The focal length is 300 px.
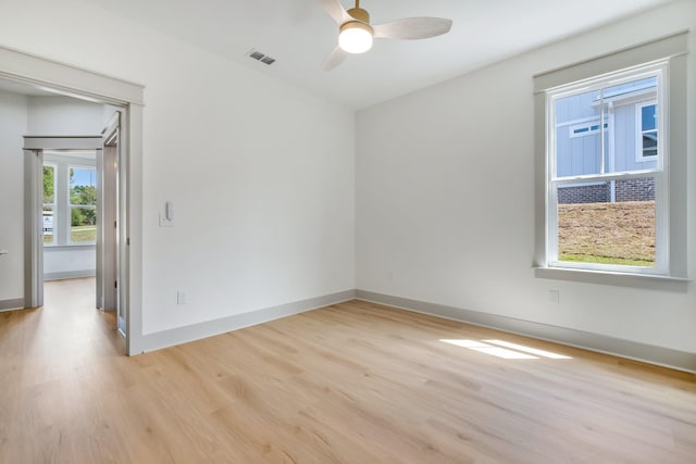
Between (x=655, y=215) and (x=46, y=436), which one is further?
(x=655, y=215)

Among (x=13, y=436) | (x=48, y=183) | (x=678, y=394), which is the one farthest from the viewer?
(x=48, y=183)

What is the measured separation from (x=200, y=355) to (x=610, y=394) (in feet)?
9.84

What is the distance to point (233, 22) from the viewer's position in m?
2.55

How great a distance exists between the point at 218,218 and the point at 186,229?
321 mm

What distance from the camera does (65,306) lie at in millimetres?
4121

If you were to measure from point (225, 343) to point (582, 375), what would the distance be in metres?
2.92

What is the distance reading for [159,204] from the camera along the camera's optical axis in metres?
2.71

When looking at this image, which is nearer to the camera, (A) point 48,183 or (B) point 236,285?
(B) point 236,285

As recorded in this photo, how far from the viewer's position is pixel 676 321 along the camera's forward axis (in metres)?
2.29

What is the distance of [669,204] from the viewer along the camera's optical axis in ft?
7.63

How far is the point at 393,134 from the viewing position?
13.4ft

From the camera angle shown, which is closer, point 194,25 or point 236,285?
point 194,25

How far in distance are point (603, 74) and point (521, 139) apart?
756 mm

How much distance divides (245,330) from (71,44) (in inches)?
110

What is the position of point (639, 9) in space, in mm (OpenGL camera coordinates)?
(2271, 1734, -2352)

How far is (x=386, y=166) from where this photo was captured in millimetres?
4184

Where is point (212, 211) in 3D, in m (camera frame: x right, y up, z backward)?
(-1.37, 0.21, -3.06)

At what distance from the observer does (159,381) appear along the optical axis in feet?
6.96

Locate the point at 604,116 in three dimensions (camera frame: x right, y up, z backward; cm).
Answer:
(227, 102, -268)

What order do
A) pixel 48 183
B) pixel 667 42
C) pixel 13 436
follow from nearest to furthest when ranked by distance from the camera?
pixel 13 436 < pixel 667 42 < pixel 48 183

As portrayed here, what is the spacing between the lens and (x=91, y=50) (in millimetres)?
2363

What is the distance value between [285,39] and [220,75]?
80cm
